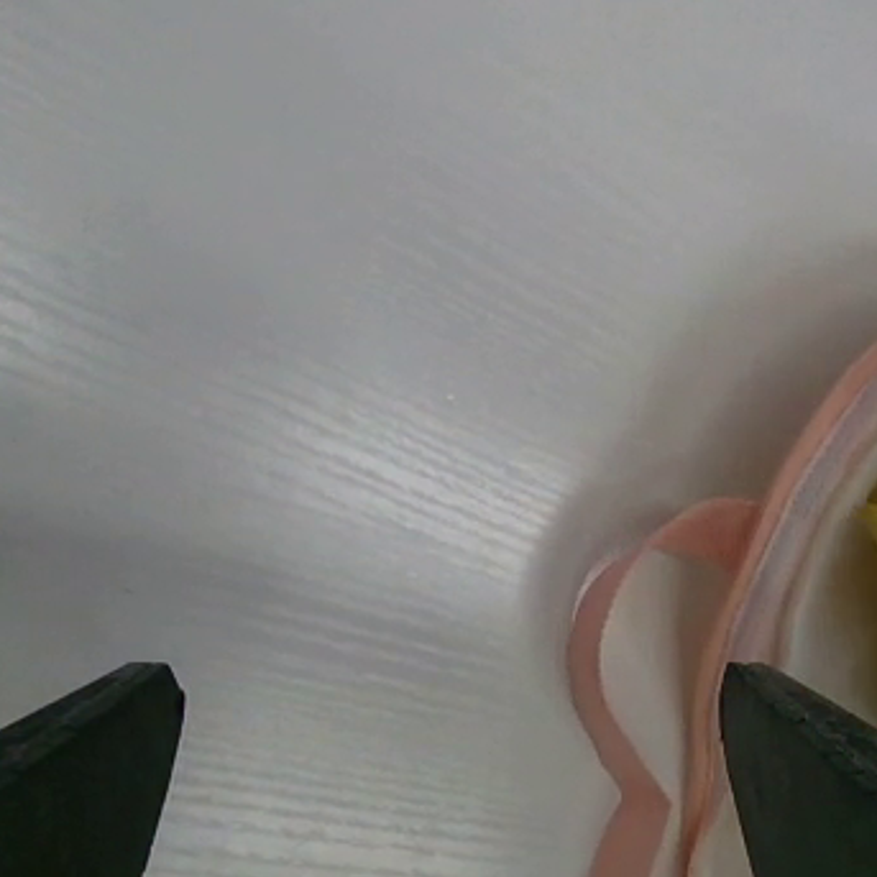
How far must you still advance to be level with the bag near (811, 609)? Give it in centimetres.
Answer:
Around 7.3 cm forward.
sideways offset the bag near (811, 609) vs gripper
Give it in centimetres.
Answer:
Maybe 9.0 cm to the right.
